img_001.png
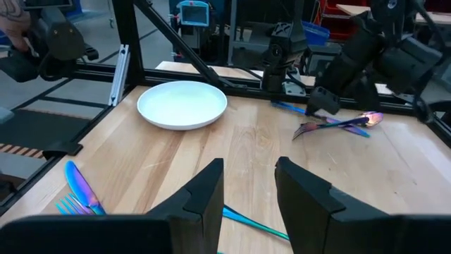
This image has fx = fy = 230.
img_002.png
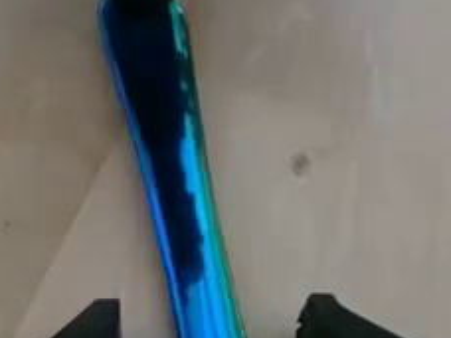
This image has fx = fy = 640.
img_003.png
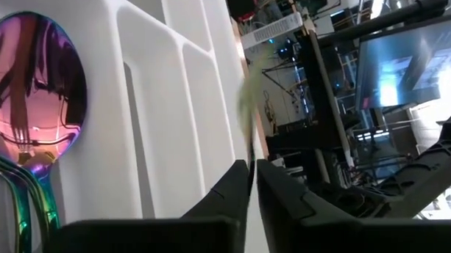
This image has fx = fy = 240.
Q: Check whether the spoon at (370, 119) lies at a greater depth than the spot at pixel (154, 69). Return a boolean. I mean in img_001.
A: false
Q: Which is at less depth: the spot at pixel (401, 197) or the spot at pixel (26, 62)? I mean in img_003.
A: the spot at pixel (26, 62)
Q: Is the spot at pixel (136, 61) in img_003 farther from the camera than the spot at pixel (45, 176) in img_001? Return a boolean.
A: false
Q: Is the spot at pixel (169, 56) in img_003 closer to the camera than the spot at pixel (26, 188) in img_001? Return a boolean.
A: true
